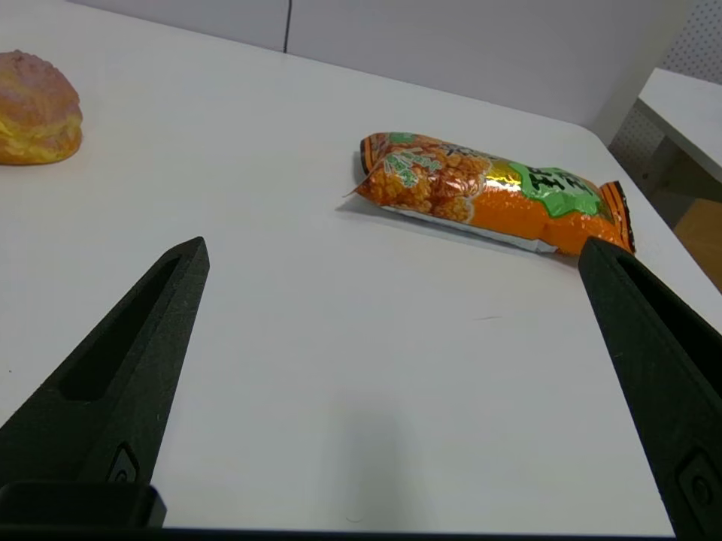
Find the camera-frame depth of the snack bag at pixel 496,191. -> 33.8 centimetres
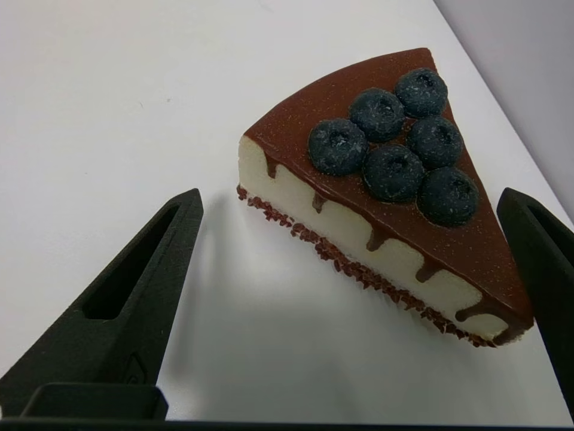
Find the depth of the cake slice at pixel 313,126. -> 11.1 centimetres
